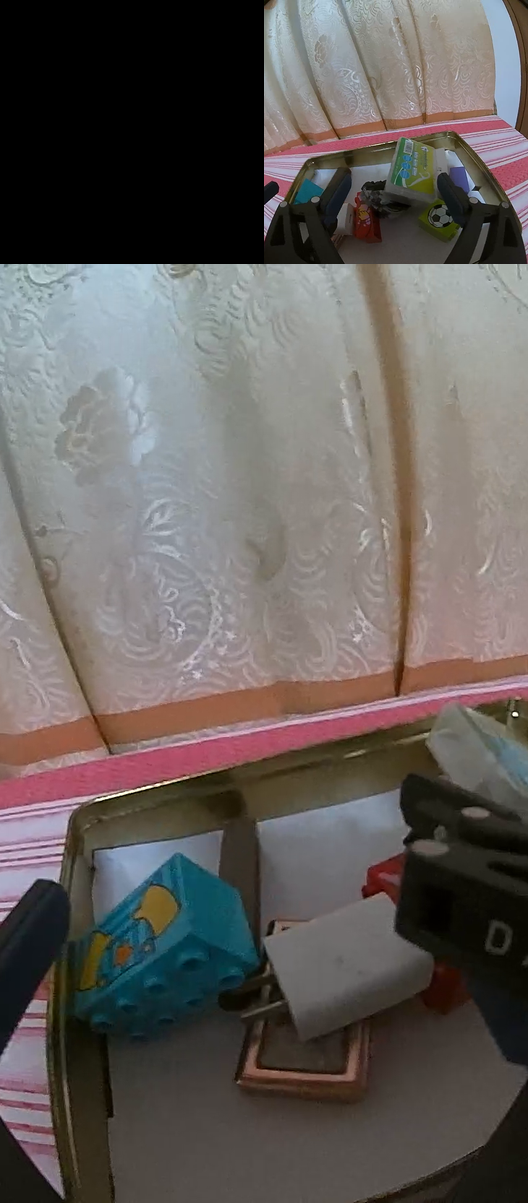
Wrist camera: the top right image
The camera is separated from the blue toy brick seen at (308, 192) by 12.3 centimeters.
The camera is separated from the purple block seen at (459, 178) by 12.2 centimeters.
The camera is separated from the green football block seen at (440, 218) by 9.4 centimeters.
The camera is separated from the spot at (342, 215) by 10.2 centimeters.
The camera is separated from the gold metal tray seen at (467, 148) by 15.8 centimeters.
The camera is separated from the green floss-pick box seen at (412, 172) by 11.9 centimeters.
